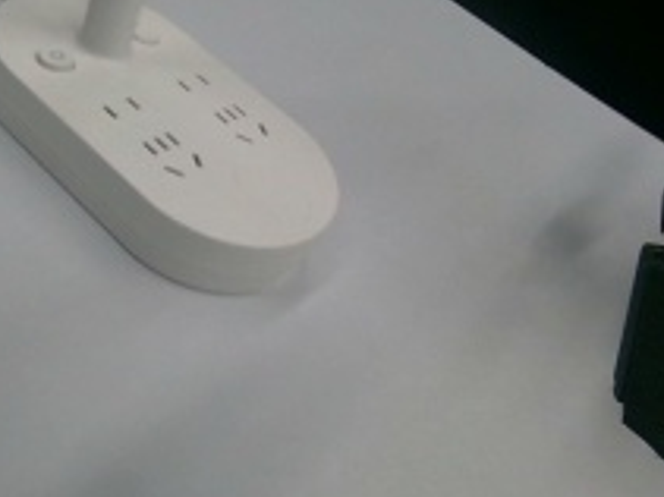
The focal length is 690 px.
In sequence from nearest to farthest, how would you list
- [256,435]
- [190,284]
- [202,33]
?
[256,435]
[190,284]
[202,33]

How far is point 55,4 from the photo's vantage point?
29.4 centimetres

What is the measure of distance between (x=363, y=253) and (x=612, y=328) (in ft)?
0.456

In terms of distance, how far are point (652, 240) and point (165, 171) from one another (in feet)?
1.067

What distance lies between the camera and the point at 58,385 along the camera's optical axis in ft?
0.700

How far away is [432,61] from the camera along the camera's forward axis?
49.5 centimetres

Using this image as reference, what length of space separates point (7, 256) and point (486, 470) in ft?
0.644

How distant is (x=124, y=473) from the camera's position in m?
0.206

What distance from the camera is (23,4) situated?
0.285 meters

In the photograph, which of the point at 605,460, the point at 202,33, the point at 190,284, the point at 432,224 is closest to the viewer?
the point at 190,284

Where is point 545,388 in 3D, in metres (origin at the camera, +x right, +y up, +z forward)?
(0.092, -0.061, 0.320)

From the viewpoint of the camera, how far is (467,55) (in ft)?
1.728

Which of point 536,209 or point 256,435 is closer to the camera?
point 256,435

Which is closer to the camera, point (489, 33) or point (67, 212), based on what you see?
point (67, 212)

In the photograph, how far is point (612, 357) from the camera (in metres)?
0.355

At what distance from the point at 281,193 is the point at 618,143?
0.342 meters

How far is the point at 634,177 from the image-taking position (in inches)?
19.76

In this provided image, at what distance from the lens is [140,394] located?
8.86 inches

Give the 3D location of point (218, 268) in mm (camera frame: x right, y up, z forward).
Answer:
(-43, -8, 255)

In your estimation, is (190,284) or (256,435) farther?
(190,284)

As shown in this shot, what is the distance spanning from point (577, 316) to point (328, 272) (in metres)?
0.139

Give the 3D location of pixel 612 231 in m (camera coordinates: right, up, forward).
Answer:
(0.164, 0.011, 0.438)

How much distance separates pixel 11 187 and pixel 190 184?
0.073m
